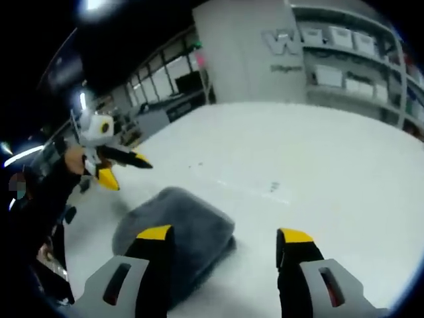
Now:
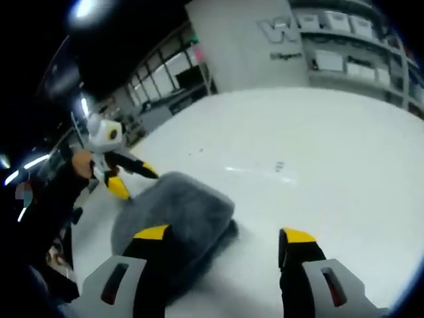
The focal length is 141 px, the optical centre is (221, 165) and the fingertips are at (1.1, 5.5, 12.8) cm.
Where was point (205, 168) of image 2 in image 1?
[204, 182]
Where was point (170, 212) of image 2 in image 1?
[173, 223]
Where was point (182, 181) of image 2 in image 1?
[183, 196]
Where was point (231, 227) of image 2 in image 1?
[230, 243]
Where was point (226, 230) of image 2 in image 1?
[227, 246]
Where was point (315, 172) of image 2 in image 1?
[309, 192]
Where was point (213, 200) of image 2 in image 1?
[216, 218]
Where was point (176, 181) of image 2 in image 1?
[177, 196]
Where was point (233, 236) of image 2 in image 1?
[232, 251]
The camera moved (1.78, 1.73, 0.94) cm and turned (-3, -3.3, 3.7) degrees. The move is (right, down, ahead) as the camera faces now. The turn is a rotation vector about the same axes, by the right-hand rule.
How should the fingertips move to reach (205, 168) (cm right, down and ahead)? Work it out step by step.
In image 1: (204, 182)
Lens distortion: small
Without the rotation = (204, 182) rotated by (3, 3.3, -3.7) degrees = (213, 175)
Shift in x = 213 − 205 = 8 px, too small to triangulate
Estimated depth ≈ 30.3 cm
Right of the camera ≈ -3.6 cm
Down from the camera ≈ 0.6 cm
From the fingertips = (right, down, depth) − fingertips = (-3.6, 0.6, 30.3) − (1.1, 5.5, 12.8) = (-4.7, -4.9, 17.5) cm
Between the fingers? no
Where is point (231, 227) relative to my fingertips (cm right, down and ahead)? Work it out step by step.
In image 1: (230, 243)
Lens distortion: too large to triangulate
Estimated depth ≈ 18.2 cm
Right of the camera ≈ 1.4 cm
Down from the camera ≈ 8.6 cm
From the fingertips = (right, down, depth) − fingertips = (1.4, 8.6, 18.2) − (1.1, 5.5, 12.8) = (0.3, 3.1, 5.4) cm
Between the fingers? no
